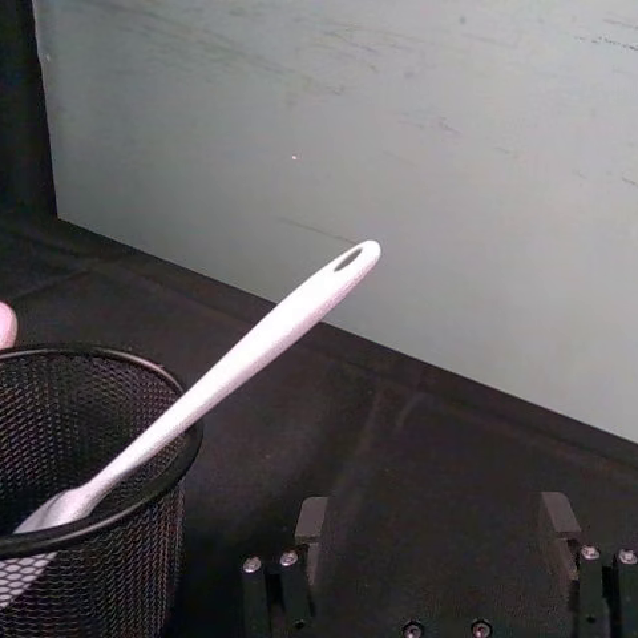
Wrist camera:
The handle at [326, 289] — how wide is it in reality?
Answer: Around 12 millimetres across.
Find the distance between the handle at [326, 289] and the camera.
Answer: 164 millimetres or so.
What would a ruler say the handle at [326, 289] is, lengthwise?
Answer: My estimate is 133 millimetres.
